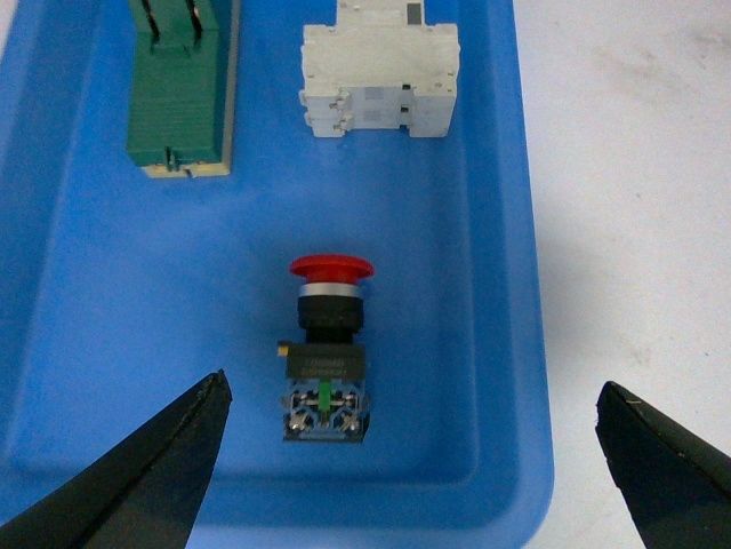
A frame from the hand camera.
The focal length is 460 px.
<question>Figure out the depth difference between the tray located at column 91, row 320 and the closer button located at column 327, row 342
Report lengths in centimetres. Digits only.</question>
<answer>3</answer>
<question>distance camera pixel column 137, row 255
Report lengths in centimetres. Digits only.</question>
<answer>23</answer>
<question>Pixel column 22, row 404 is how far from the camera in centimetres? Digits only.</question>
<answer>21</answer>
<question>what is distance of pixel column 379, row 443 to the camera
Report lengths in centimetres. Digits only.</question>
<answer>20</answer>
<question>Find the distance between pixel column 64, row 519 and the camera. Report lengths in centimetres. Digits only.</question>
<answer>6</answer>
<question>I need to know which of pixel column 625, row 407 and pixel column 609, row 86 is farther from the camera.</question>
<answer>pixel column 609, row 86</answer>
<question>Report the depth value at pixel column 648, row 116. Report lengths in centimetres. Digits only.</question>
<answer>25</answer>
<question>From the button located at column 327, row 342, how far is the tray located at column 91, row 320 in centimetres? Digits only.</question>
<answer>12</answer>
